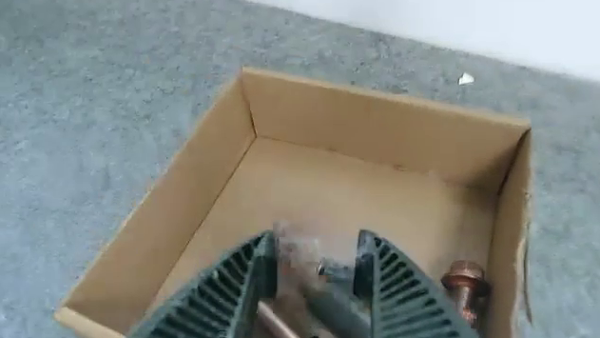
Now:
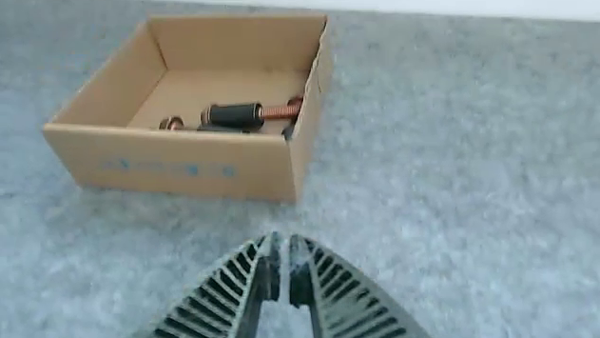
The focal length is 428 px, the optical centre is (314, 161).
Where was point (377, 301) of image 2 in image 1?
on the gripper
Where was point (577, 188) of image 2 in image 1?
out of view
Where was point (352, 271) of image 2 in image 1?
on the gripper
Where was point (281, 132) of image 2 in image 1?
hidden
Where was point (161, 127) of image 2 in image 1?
hidden
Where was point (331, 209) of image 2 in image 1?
out of view
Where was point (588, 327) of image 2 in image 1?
out of view
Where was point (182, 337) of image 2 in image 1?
on the gripper
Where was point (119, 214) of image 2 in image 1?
out of view
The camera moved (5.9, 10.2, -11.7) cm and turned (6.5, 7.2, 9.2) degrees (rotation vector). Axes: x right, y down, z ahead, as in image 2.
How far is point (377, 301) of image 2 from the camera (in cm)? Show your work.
In image 1: it moves with the camera, so can't triangulate
Estimated depth: about 9.6 cm
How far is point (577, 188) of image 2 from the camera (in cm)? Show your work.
In image 1: out of view, so can't triangulate
Estimated depth: about 24.8 cm
